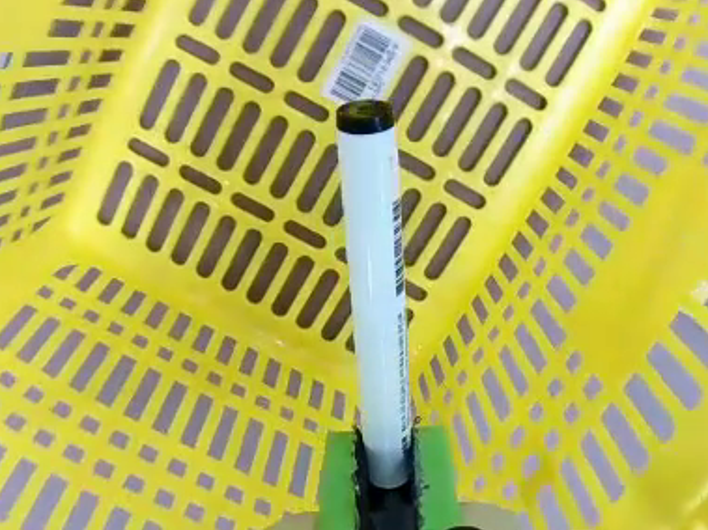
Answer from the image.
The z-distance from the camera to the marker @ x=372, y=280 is 11.4cm.
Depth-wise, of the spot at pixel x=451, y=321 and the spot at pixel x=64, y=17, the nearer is the spot at pixel x=64, y=17.
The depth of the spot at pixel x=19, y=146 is 23.0cm.
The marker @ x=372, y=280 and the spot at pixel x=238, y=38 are 20.5cm apart.
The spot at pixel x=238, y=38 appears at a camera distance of 28.3cm.
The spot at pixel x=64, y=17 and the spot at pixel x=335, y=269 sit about 16.8cm from each other.
